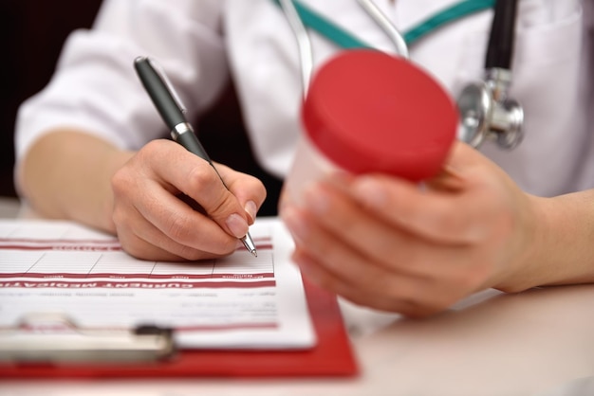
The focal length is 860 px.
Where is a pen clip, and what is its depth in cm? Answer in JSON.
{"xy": [167, 83], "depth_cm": 48.6}
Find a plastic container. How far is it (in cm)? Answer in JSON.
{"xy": [372, 121], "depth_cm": 34.1}
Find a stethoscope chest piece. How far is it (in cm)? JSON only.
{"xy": [490, 113], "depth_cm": 49.8}
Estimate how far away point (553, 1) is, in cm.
56.3
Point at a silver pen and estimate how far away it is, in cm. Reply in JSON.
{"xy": [176, 117], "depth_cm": 47.2}
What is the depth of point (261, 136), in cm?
66.0
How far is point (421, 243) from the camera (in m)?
0.350
